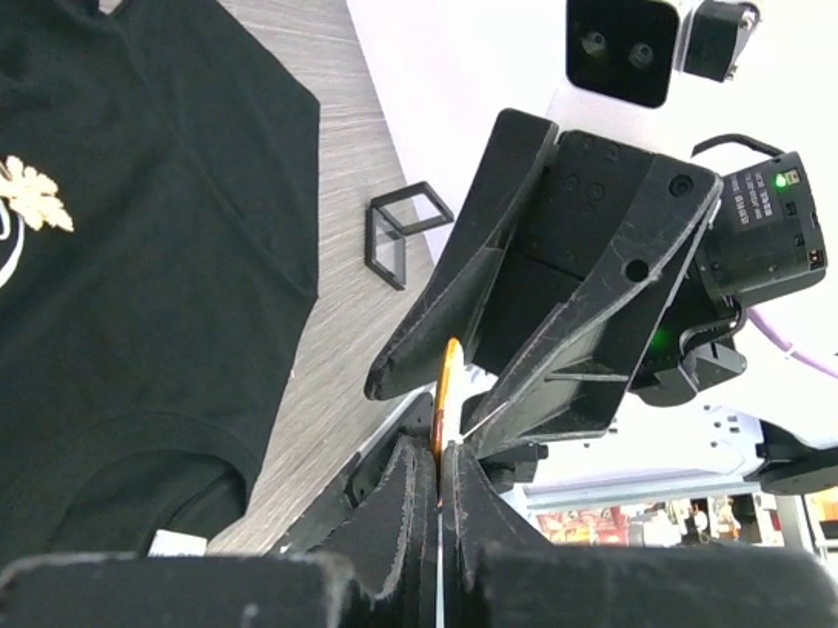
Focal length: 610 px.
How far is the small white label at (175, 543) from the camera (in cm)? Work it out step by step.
Physical size ≈ 3.3 cm
Endpoints: (153, 543), (207, 543)
Size in pixels = 207 − 153 = 54 px
Distance = focal length × physical size ÷ size in pixels = 610 × 3.3 ÷ 54 = 37.3 cm
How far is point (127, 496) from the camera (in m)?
0.328
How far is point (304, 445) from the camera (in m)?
0.483
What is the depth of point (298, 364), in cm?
49.4
